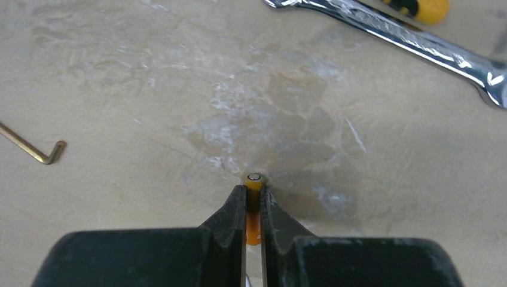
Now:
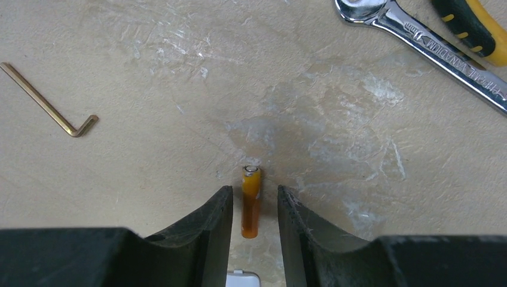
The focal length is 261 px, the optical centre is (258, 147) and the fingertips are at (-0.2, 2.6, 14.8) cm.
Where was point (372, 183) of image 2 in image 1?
[335, 164]
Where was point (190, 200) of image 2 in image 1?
[166, 208]
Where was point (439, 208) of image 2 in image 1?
[407, 178]
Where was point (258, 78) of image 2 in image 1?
[203, 78]
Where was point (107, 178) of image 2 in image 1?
[85, 199]
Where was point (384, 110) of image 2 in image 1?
[330, 89]
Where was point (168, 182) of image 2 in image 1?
[142, 194]
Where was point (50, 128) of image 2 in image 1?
[25, 160]
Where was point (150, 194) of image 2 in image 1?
[128, 208]
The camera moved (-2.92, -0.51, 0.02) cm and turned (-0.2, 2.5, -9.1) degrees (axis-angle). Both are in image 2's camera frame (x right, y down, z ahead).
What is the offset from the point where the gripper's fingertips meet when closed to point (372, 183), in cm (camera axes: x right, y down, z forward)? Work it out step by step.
Match in image 1: (335, 164)
Lens distortion: small
With the camera's turn undone = (335, 164) rotated by (0.2, -2.5, 9.1) degrees = (319, 174)
Disparity in x = 319 - 372 = -53 px
Pixels from centre = 319 - 258 = 61 px
Depth = (focal length · move right - pixels from centre · move ahead) / disparity = (261 · (-2.92) - 61 · 0.02) / (-53) = (-762.12 - 1.22) / (-53) = -763.34 / (-53) = 14.4 cm
Right of the camera = (x - centre x) · depth / focal length = (372 - 258) · 14.4 / 261 = 6.3 cm
Down from the camera = (y - centre y) · depth / focal length = (183 - 147) · 14.4 / 261 = 2.0 cm
Offset = (right, down, depth) - fingertips = (6.3, 2.0, 14.4) - (-0.2, 2.6, 14.8) = (6.5, -0.6, -0.4) cm
Is that point where the fingertips would close? no
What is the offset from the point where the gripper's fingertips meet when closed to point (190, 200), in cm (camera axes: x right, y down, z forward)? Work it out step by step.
Match in image 1: (166, 208)
Lens distortion: small
With the camera's turn undone = (166, 208) rotated by (0.2, -2.5, 9.1) degrees = (144, 192)
Disparity in x = 144 - 190 = -46 px
Pixels from centre = 144 - 258 = -114 px
Depth = (focal length · move right - pixels from centre · move ahead) / disparity = (261 · (-2.92) - (-114) · 0.02) / (-46) = (-762.12 - (-2.28)) / (-46) = -759.84 / (-46) = 16.5 cm
Right of the camera = (x - centre x) · depth / focal length = (190 - 258) · 16.5 / 261 = -4.3 cm
Down from the camera = (y - centre y) · depth / focal length = (200 - 147) · 16.5 / 261 = 3.4 cm
Offset = (right, down, depth) - fingertips = (-4.3, 3.4, 16.5) - (-0.2, 2.6, 14.8) = (-4.1, 0.8, 1.7) cm
Is that point where the fingertips would close? maybe
